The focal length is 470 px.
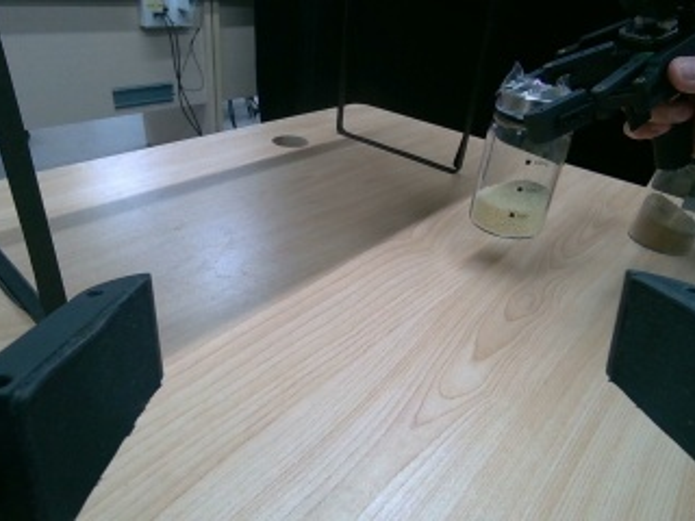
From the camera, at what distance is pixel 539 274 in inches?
19.05

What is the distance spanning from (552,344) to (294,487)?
0.243 metres

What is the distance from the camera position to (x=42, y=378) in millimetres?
59

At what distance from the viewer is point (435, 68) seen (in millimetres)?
1354

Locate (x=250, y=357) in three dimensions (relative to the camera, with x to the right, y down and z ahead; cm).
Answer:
(-7.1, 7.0, 34.2)

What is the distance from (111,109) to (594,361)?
67.80 inches

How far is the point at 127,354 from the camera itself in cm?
8.0

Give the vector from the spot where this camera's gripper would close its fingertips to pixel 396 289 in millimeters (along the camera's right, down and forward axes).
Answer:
(38, 19, 323)

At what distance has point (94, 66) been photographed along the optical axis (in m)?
1.513

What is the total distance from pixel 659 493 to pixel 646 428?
5.1 centimetres

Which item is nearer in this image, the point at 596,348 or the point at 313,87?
the point at 596,348

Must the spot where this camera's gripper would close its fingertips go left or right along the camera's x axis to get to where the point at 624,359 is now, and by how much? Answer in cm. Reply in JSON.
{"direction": "right", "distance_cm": 4.9}

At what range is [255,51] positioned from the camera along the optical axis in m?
1.750

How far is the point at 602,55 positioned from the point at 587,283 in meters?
0.217

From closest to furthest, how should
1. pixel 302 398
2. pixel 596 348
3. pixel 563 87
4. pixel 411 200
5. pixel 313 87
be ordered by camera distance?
1. pixel 302 398
2. pixel 596 348
3. pixel 563 87
4. pixel 411 200
5. pixel 313 87

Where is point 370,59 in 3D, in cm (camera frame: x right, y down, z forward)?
(7.0, -62.9, 148.2)

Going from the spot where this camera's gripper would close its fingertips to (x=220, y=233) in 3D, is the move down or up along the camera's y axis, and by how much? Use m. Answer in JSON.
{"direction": "up", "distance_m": 0.037}

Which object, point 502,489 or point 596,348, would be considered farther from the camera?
point 596,348

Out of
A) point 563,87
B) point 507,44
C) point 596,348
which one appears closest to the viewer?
point 596,348

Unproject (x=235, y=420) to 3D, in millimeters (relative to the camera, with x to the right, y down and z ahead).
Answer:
(-70, 100, 293)

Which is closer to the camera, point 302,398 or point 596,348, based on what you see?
point 302,398

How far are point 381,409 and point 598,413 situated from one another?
0.496 ft

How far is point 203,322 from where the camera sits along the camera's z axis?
1.212 feet

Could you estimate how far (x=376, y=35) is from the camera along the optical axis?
1439mm

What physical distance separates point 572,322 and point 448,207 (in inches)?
9.30

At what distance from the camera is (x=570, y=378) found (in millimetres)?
357

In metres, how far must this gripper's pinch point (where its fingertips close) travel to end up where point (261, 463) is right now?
0.198
